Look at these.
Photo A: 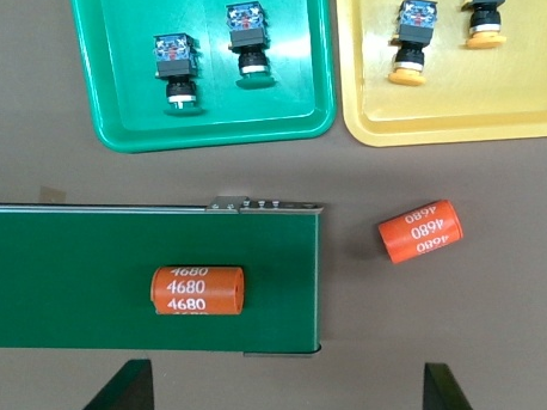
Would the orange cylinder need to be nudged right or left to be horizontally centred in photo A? Right.
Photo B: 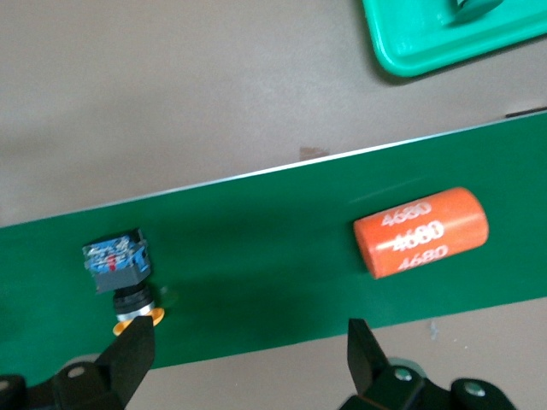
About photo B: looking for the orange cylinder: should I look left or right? Right.
